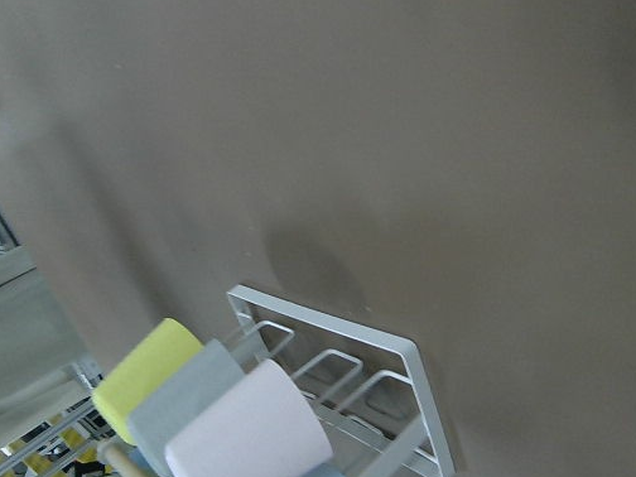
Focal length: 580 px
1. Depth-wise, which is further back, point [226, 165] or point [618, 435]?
Point [226, 165].
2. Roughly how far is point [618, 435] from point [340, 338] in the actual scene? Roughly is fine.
22 cm.
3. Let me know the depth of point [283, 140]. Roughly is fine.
38 cm.
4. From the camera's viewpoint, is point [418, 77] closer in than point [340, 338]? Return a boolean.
True
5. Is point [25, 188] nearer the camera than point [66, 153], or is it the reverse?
Point [66, 153].
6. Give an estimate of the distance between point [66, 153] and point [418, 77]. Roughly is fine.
61 cm.
